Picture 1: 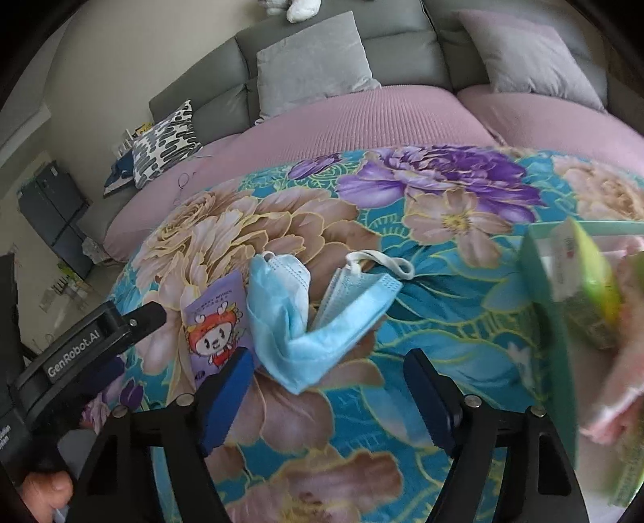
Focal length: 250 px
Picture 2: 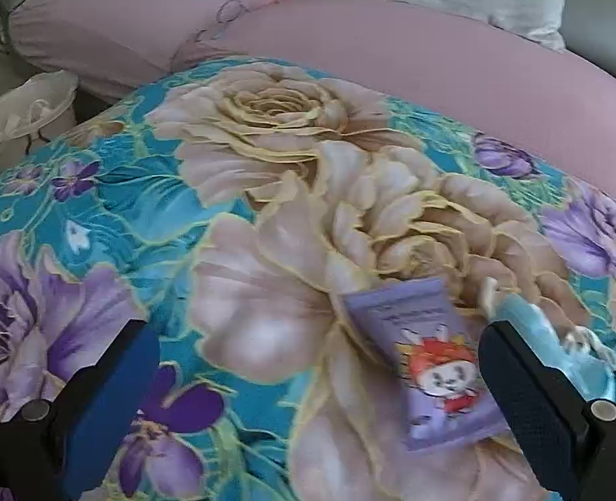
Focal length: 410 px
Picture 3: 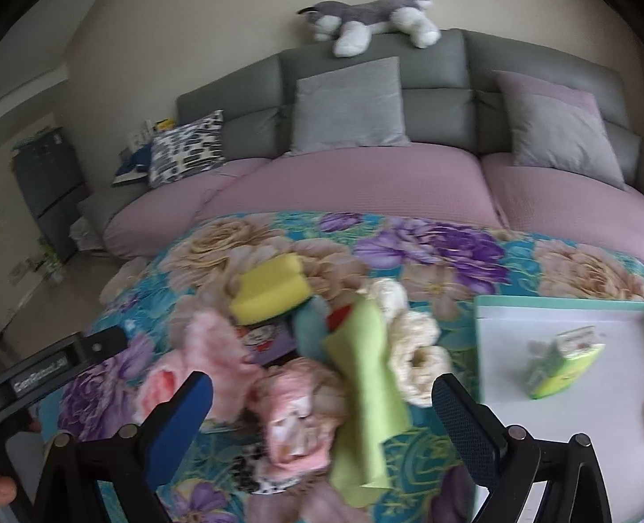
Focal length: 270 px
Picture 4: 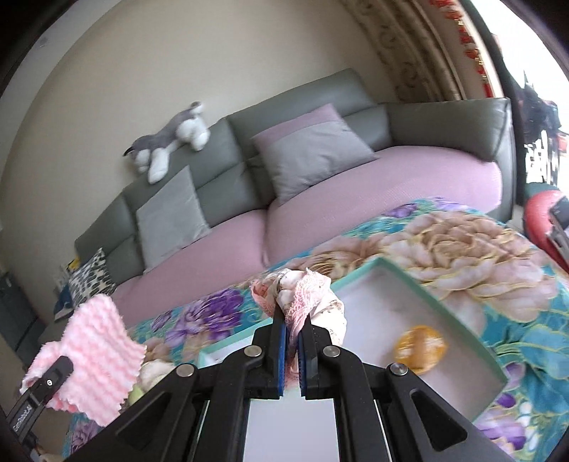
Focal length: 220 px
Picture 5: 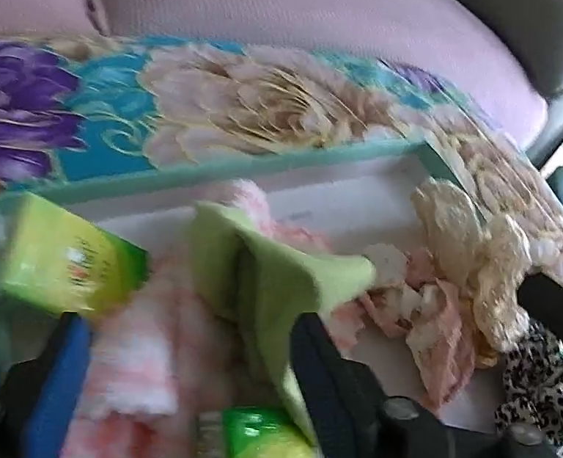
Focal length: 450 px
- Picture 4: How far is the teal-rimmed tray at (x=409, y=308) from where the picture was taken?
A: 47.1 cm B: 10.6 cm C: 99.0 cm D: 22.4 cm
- D
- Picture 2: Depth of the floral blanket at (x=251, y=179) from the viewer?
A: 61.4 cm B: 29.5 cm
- B
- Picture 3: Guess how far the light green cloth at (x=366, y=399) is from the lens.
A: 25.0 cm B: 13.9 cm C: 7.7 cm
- B
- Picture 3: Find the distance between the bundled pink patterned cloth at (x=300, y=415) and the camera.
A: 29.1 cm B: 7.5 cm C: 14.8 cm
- C
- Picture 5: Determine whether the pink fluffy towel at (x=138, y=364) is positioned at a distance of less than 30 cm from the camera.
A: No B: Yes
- B
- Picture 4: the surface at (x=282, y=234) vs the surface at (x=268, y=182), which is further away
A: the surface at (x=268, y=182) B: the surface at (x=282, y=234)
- A
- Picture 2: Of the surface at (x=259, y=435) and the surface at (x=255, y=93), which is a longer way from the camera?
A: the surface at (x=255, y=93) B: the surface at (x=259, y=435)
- A
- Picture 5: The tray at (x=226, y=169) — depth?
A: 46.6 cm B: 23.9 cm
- B
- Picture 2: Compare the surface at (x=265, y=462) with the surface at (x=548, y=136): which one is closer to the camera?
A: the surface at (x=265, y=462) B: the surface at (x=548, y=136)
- A
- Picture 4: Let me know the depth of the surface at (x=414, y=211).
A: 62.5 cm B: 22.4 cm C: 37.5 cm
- C
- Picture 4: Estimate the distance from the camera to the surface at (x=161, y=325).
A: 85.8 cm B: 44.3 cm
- B
